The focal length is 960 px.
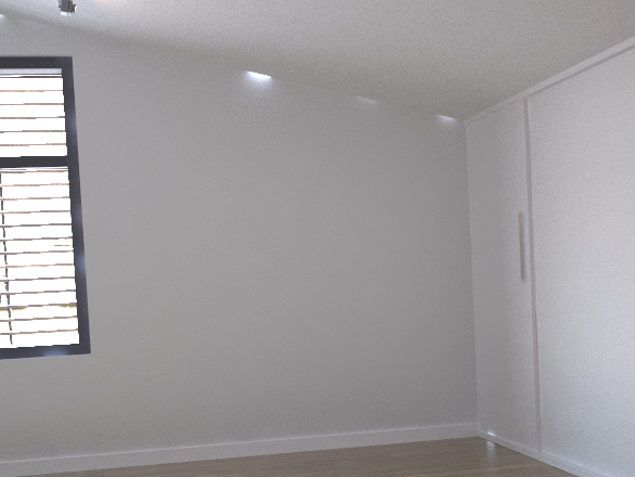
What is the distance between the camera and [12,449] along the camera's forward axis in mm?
4809

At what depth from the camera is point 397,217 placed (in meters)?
5.29

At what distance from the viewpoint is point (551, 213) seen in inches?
174

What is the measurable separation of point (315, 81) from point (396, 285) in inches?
46.1

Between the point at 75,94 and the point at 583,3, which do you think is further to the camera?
the point at 75,94

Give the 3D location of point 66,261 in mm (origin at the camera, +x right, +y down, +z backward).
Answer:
(-1330, 125, -5090)

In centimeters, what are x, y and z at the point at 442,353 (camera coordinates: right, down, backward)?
(70, 64, -531)

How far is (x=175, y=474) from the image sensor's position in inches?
183

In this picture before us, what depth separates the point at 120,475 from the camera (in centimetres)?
469

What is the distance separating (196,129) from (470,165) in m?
1.50

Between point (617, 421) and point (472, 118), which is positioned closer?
point (617, 421)

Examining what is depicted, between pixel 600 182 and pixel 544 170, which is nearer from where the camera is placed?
pixel 600 182

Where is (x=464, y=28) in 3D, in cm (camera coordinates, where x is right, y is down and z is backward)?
(58, -83, -391)

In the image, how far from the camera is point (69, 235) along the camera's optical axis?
510 cm

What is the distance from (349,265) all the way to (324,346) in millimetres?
462

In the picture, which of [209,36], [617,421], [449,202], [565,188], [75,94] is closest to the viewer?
[617,421]

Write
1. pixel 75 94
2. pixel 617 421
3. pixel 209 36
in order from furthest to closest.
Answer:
pixel 75 94
pixel 209 36
pixel 617 421

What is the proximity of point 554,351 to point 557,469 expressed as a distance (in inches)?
21.3

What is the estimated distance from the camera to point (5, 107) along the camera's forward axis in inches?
200

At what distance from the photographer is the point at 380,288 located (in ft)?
17.2

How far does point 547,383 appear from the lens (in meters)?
4.50

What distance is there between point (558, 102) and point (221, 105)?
1762 mm

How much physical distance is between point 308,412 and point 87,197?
1.62 metres
